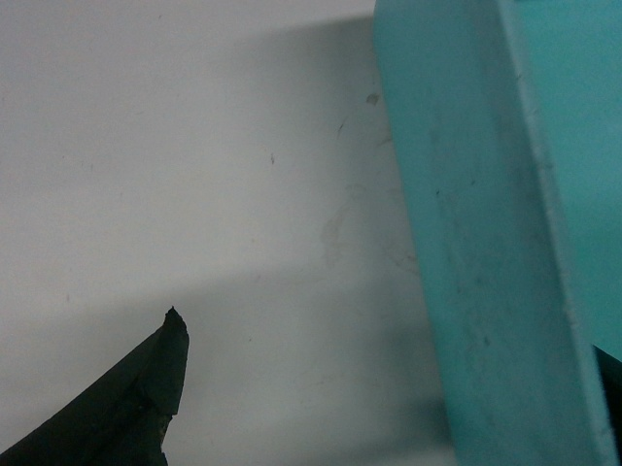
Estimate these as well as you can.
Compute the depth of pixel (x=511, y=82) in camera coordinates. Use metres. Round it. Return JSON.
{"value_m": 0.07}

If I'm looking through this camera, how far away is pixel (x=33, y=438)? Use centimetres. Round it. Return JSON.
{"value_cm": 6}

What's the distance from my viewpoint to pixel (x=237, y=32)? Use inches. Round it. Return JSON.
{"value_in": 7}

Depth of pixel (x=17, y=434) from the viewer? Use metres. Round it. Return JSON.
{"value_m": 0.14}

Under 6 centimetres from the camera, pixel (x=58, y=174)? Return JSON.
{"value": false}

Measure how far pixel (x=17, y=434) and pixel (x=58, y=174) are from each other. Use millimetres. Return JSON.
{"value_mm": 98}

